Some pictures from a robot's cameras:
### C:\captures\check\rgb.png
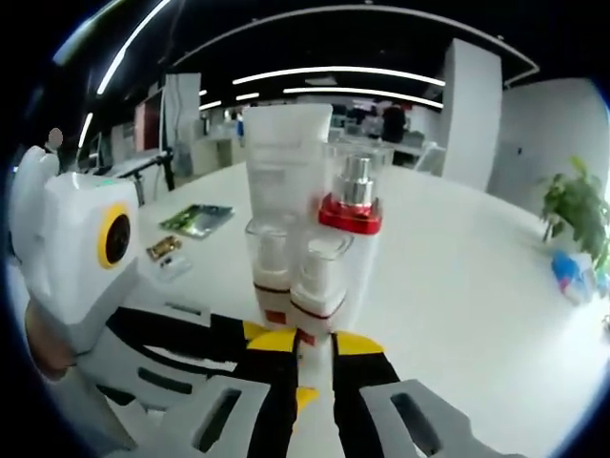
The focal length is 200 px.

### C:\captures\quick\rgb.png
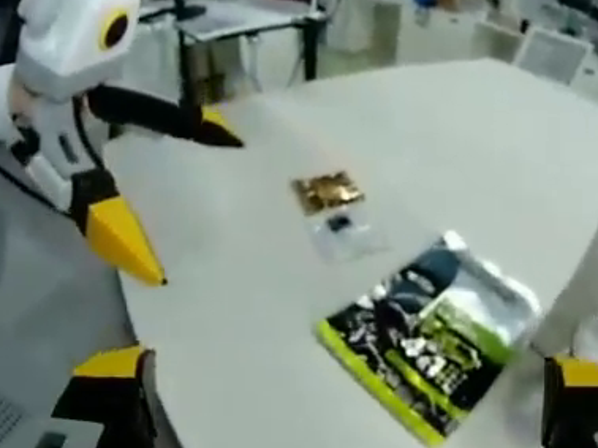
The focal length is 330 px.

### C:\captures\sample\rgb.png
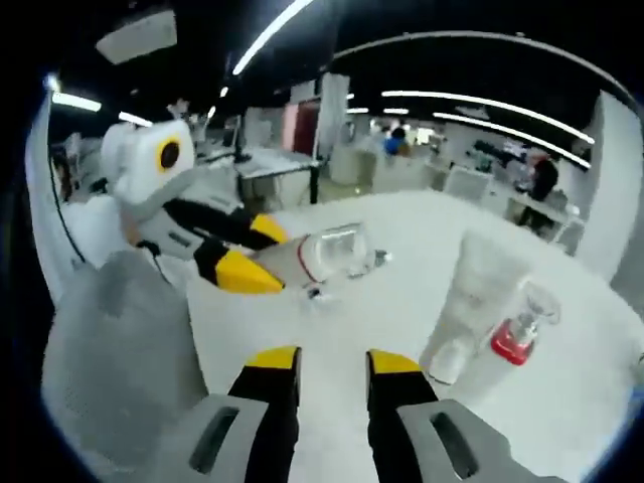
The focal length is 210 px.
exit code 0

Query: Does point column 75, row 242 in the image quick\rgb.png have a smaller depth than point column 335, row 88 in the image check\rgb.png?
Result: yes
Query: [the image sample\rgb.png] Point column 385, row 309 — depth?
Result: around 0.321 m
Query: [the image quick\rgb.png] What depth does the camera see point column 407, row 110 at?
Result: around 0.524 m
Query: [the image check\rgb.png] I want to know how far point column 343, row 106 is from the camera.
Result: around 3.446 m
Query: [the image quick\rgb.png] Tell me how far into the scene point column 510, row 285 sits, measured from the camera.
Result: around 0.242 m
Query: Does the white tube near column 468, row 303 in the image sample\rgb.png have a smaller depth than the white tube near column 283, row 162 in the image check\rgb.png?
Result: no
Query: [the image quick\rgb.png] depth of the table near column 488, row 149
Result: around 0.421 m
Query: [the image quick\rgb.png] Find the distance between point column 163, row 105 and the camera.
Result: around 0.231 m
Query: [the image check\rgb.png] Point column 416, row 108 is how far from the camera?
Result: around 3.197 m
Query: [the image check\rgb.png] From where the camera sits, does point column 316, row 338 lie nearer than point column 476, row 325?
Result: yes
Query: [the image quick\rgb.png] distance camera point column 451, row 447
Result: around 0.159 m
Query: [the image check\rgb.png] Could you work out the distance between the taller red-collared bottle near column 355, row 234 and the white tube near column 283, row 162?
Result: around 0.060 m
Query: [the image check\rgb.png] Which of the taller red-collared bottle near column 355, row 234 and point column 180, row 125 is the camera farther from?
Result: point column 180, row 125
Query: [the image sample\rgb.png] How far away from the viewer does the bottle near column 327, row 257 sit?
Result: around 0.126 m
